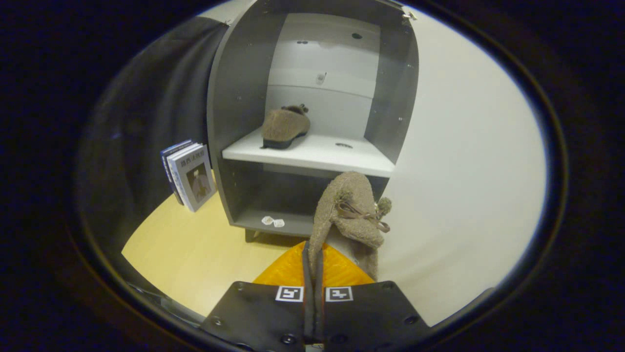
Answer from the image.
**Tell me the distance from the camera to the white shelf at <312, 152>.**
about 11.9 inches

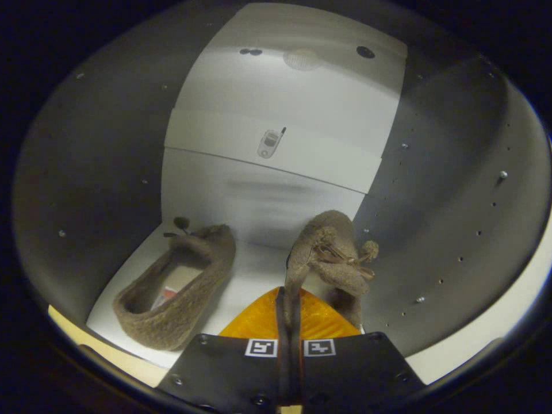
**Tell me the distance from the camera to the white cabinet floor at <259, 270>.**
about 10.6 inches

